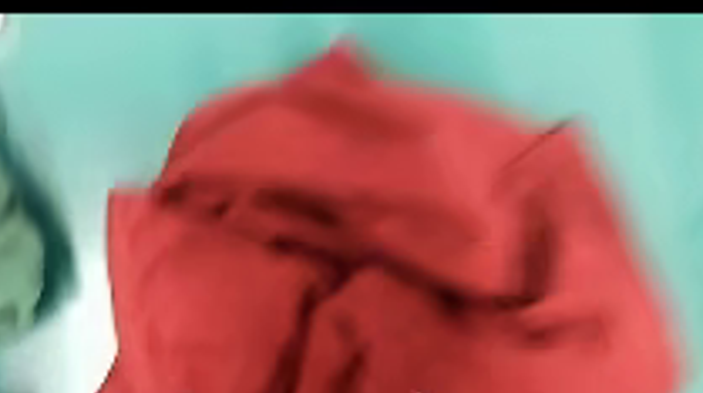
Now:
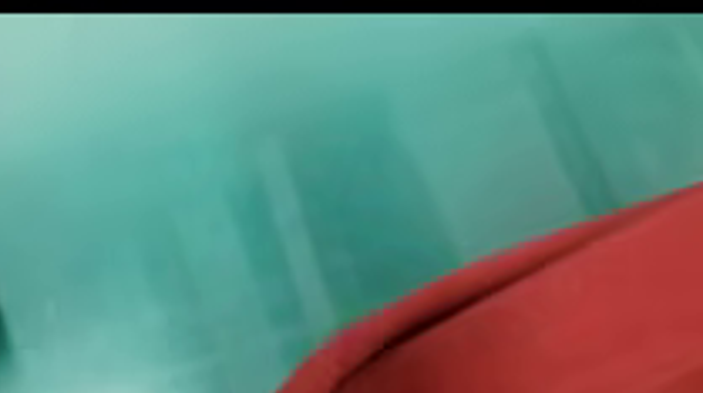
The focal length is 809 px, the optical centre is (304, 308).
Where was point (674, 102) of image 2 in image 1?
out of view
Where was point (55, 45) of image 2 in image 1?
out of view
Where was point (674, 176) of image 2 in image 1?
out of view
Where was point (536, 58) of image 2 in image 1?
out of view
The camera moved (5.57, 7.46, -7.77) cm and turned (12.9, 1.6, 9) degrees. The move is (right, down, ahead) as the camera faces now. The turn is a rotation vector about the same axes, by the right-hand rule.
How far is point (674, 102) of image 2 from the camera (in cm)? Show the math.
Same point in image 1: out of view, so can't triangulate
Depth by eye ≈ 49.5 cm
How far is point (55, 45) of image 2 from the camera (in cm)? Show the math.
Same point in image 1: out of view, so can't triangulate
Depth by eye ≈ 53.0 cm
